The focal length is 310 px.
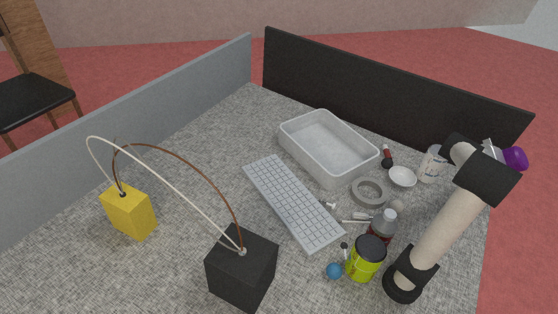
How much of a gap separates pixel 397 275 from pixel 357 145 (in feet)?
1.602

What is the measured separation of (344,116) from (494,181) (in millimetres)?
944

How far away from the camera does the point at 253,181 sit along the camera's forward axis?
37.63 inches

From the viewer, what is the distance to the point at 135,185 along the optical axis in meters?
0.928

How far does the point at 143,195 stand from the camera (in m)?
0.744

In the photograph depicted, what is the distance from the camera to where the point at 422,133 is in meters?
1.247

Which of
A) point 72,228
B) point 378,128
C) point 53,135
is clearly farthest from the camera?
point 378,128

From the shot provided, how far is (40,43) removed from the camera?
79.03 inches

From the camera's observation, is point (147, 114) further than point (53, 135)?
Yes

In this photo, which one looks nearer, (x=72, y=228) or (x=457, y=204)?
(x=457, y=204)

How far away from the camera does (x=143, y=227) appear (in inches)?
30.67

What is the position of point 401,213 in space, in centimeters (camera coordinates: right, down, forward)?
(36.5, 16.7, 92.9)

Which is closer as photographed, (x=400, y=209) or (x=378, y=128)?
(x=400, y=209)

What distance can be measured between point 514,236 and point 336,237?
1.627 meters

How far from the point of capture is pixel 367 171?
103.0 cm

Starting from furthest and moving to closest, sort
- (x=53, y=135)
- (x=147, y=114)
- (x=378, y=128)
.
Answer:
1. (x=378, y=128)
2. (x=147, y=114)
3. (x=53, y=135)

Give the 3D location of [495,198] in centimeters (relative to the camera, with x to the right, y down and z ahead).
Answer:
(33.5, 6.4, 48.5)

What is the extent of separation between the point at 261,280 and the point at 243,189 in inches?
14.41

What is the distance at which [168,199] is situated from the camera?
90.2cm

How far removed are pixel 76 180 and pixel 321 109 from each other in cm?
81.4

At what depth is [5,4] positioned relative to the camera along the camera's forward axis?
1774mm

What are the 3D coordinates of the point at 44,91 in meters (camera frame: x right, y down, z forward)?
(-1.315, -0.365, 1.756)

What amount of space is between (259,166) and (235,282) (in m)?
0.443
